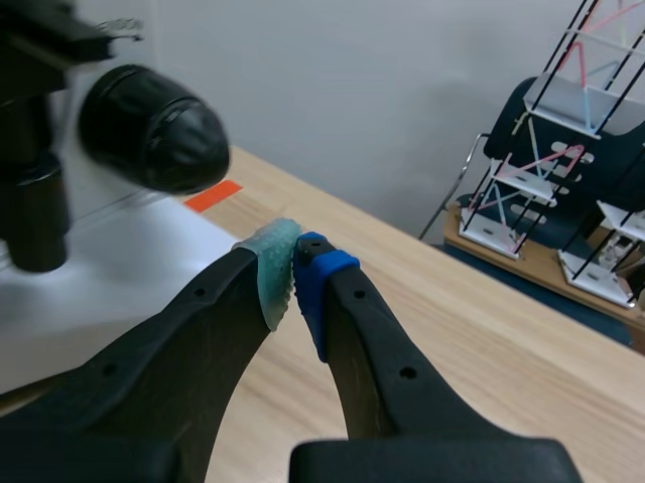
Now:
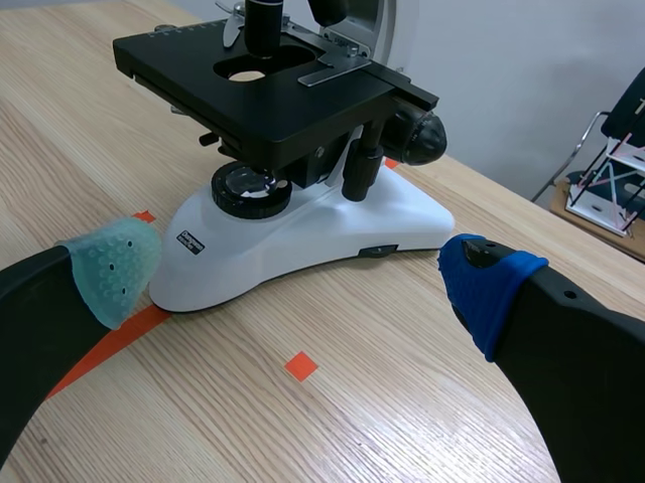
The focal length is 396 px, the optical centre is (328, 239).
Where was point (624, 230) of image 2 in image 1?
[516, 253]
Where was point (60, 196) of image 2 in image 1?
out of view
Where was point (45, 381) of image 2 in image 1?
on the gripper
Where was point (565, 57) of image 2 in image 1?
[443, 80]
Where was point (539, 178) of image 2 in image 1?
[431, 204]
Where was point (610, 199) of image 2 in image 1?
[499, 221]
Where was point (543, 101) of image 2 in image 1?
[427, 124]
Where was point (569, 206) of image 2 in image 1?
[462, 231]
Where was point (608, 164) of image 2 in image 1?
[493, 185]
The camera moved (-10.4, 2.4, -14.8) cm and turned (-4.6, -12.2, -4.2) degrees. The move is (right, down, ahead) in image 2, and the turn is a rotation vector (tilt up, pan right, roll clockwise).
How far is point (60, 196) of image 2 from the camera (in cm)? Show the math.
Same point in image 1: out of view, so can't triangulate
Depth by eye ~ 38.3 cm
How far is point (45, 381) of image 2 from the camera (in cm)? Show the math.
Same point in image 1: it moves with the camera, so can't triangulate
Depth by eye ~ 8.3 cm
